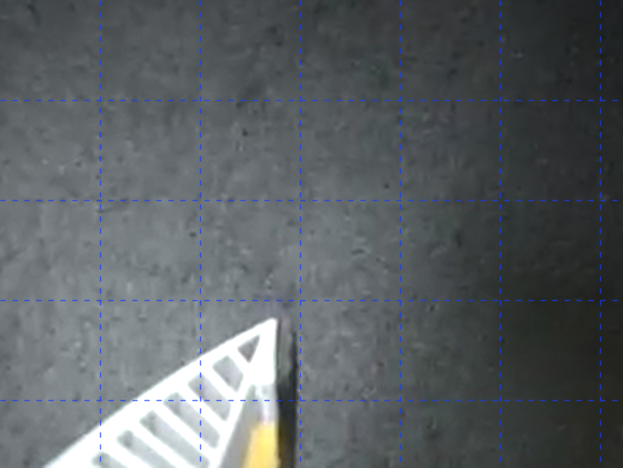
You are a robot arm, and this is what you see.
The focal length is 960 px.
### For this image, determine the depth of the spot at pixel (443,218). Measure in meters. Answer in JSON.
{"estimate_m": 0.172}

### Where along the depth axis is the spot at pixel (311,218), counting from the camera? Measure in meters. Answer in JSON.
{"estimate_m": 0.175}

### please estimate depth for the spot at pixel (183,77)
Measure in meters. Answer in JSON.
{"estimate_m": 0.175}

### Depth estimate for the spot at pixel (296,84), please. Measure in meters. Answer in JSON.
{"estimate_m": 0.173}

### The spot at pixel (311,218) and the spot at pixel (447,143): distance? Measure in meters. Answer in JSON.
{"estimate_m": 0.028}

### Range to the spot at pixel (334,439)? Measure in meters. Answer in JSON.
{"estimate_m": 0.178}

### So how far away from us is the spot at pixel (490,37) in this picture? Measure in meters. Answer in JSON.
{"estimate_m": 0.167}

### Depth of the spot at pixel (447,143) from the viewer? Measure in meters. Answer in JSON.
{"estimate_m": 0.170}

